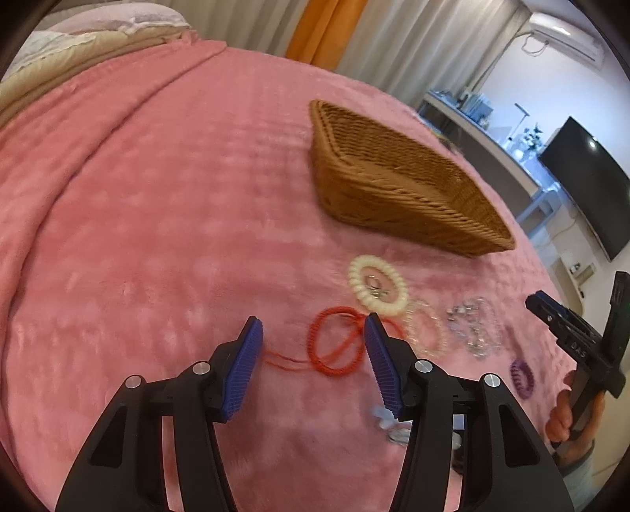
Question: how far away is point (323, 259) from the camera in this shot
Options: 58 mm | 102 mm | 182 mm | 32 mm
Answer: 182 mm

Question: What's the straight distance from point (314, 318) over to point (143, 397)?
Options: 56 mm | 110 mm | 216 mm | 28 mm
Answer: 110 mm

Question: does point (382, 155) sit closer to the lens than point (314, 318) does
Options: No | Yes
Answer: No

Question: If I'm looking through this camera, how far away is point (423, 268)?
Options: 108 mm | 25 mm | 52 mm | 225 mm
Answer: 225 mm

